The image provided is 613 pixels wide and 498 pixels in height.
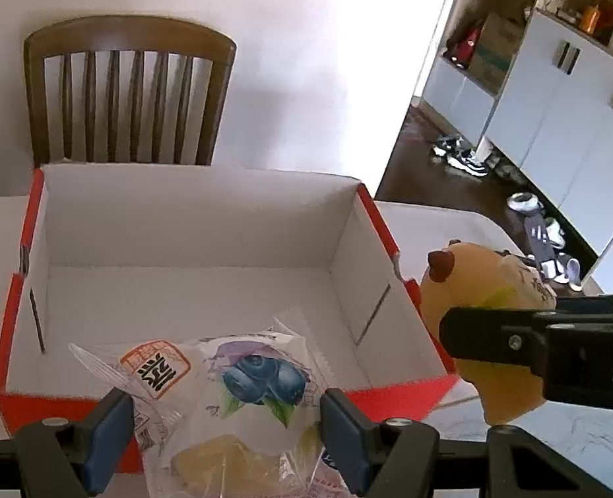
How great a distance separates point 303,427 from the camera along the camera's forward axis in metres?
0.13

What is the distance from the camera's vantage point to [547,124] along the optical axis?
230.2cm

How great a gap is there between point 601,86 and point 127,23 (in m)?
2.12

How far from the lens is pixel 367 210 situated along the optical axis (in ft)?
1.33

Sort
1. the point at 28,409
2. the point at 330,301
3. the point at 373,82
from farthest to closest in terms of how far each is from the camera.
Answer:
1. the point at 373,82
2. the point at 330,301
3. the point at 28,409

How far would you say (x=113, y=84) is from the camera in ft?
3.09

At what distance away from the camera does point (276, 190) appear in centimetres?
40.1

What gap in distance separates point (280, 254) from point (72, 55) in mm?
753

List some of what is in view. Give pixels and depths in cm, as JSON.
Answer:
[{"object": "blueberry bread packet", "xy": [231, 421], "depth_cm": 12.3}, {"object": "red-sided open box", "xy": [13, 328], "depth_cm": 23.7}]

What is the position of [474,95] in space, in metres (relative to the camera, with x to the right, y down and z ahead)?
(1.023, -0.914, 2.730)

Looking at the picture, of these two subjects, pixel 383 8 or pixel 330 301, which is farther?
pixel 383 8

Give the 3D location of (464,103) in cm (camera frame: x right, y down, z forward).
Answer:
(97.5, -87.5, 278.1)

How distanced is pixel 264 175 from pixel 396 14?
0.89 metres

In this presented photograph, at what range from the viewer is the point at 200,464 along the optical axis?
0.388 ft

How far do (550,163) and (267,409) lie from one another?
2.58m

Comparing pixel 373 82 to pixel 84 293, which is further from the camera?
pixel 373 82

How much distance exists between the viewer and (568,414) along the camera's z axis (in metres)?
0.42

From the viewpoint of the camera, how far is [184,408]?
12.4 centimetres
